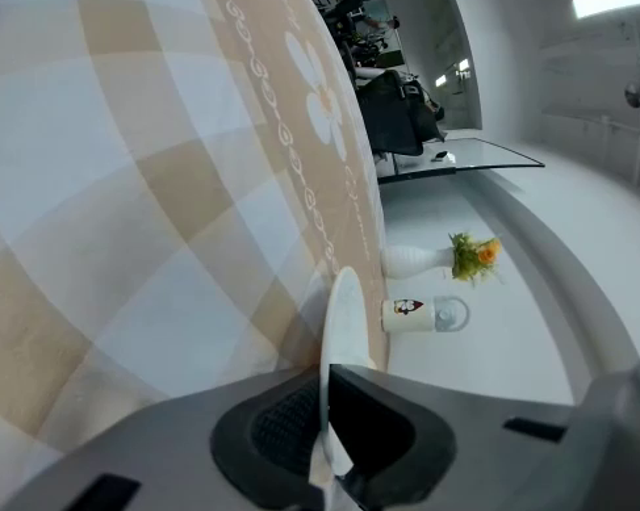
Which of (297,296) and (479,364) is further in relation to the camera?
(479,364)

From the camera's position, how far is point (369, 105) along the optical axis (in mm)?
1046

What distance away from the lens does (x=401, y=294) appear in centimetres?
73.1

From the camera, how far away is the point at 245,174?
0.082 metres

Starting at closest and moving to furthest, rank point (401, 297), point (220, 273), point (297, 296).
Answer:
1. point (220, 273)
2. point (297, 296)
3. point (401, 297)

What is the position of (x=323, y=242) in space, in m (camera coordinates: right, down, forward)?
(0.003, -0.011, 0.157)

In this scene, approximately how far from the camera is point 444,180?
137.0 centimetres

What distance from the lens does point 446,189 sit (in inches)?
49.09

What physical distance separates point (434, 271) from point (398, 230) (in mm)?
356

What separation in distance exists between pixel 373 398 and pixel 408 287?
0.762m

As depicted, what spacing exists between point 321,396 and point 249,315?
6.0cm

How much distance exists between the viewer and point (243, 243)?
76mm

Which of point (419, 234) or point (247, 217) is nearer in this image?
point (247, 217)

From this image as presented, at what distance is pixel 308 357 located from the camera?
11.6 cm

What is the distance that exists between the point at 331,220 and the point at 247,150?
10.8 centimetres

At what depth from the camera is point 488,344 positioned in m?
0.461

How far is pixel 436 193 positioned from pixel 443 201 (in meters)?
0.126

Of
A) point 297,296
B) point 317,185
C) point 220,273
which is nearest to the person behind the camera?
point 220,273

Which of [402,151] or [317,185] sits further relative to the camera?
[402,151]

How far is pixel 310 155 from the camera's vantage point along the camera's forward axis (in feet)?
0.503

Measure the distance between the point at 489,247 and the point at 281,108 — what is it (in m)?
0.468

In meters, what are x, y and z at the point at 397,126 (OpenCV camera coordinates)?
(0.443, -0.753, 0.999)

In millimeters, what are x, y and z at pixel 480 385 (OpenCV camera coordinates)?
(441, 354, 387)
